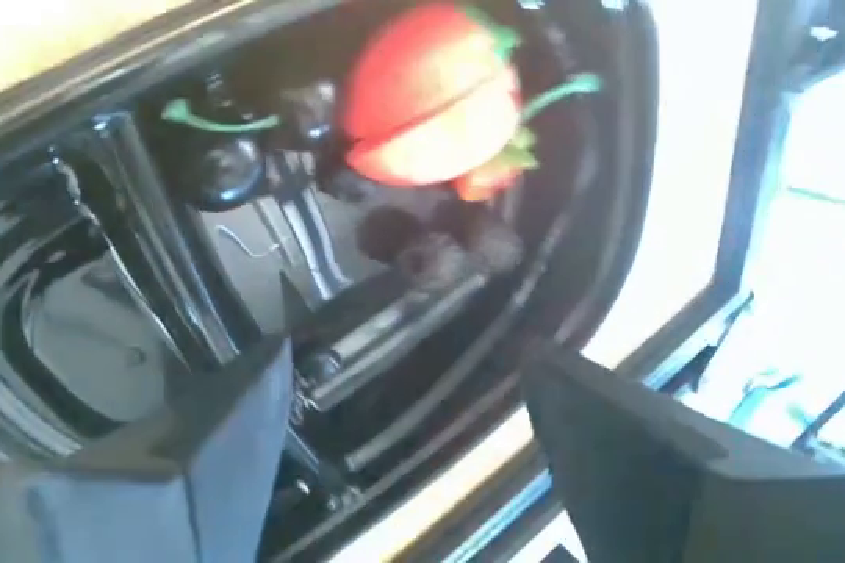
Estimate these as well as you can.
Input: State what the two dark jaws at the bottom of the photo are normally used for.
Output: Gripping and picking up objects
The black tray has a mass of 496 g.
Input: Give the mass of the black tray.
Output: The black tray has a mass of 496 g.
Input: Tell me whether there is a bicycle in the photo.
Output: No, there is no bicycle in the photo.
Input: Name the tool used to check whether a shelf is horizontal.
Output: A spirit level
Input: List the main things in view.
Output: Black tray, red object with green parts, dark round objects, gripper jaws
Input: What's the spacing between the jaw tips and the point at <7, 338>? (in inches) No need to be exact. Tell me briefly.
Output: Distance from the fingertips to the point at <7, 338>: 4 in.
